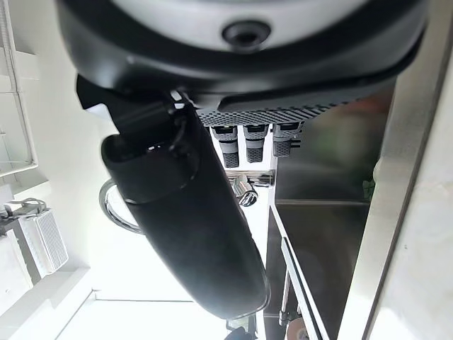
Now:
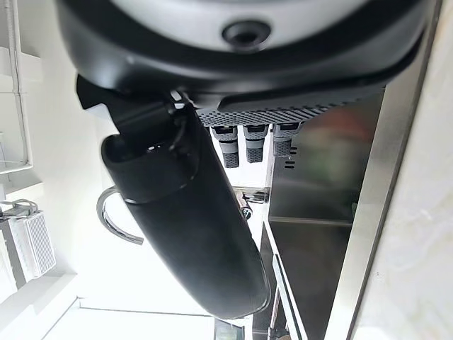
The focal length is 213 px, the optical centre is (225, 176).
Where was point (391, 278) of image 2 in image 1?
[421, 252]
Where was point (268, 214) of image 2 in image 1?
[274, 198]
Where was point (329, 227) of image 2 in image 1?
[339, 208]
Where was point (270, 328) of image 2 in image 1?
[282, 311]
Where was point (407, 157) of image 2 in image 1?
[439, 109]
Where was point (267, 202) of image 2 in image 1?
[272, 185]
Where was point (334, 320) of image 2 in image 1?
[352, 302]
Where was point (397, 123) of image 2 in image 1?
[425, 71]
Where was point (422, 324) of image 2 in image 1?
out of view
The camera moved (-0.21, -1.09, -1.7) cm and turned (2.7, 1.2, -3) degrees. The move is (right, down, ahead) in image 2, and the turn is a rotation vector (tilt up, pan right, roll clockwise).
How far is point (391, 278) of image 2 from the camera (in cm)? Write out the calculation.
Same point in image 1: (421, 252)
Lens distortion: small
Without the rotation = (421, 252) rotated by (-2.7, -1.2, 3) degrees = (412, 272)
Parallax in x = 412 - 391 = 21 px
Pixels from centre = 412 - 225 = 187 px
Depth = (focal length × move right - pixels from centre × move ahead) / parallax = (213 × (-0.21) - 187 × (-1.7)) / 21 = (-44.73 - (-317.9)) / 21 = 273.17 / 21 = 13.0 cm
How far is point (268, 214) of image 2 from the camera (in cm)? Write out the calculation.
Same point in image 1: (274, 198)
Lens distortion: small
Without the rotation = (274, 198) rotated by (-2.7, -1.2, 3) degrees = (268, 211)
Parallax in y = 211 - 214 = -3 px, too small to triangulate
Depth by eye ≈ 45.1 cm
